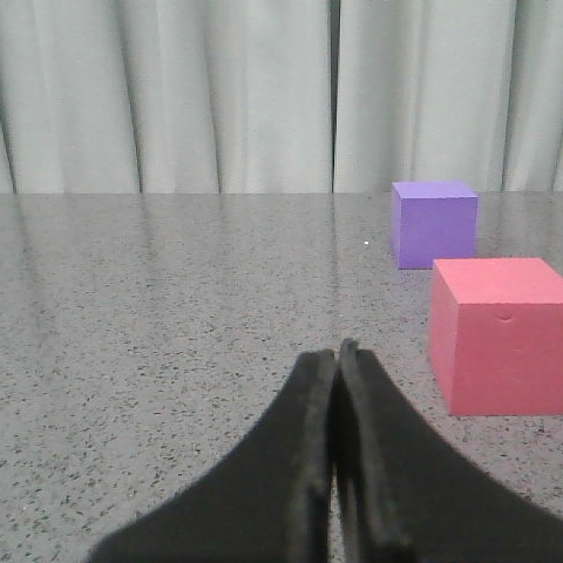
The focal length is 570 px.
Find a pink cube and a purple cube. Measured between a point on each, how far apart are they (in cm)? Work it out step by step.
Pink cube: pixel (507, 323), depth ≈ 26.5 cm
Purple cube: pixel (434, 214), depth ≈ 45.4 cm
Gap in the image plane ≈ 6.4 cm
Depth gap = 45.4 − 26.5 = 18.9 cm
Distance = √(gap in the image plane² + depth gap²) = √(6.4² + 18.9²) = 20.0 cm
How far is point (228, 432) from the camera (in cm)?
26.9
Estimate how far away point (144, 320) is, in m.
0.38
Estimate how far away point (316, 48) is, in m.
0.66
